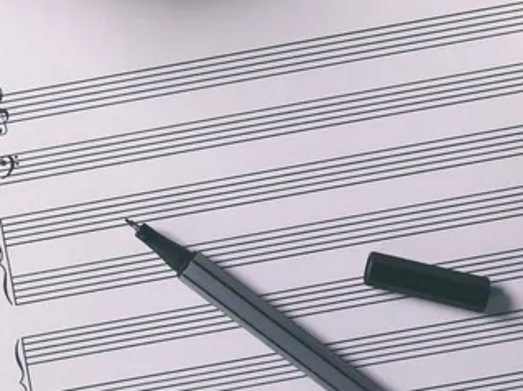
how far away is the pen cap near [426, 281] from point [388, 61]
59 mm
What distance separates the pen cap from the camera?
398 mm
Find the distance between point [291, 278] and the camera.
404 mm
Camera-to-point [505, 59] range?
403 mm
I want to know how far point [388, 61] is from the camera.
402 mm
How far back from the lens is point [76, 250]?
405 mm
